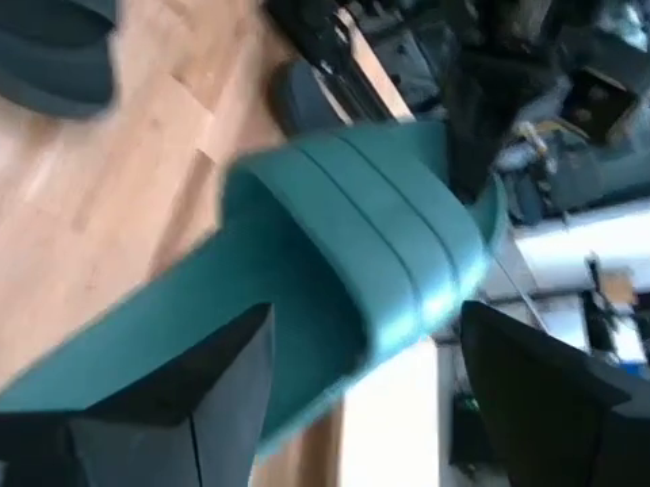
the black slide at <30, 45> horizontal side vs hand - Left.
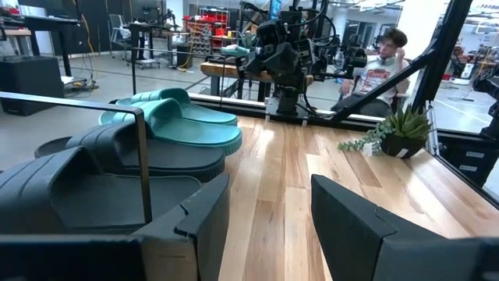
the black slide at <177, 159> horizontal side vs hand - Left.
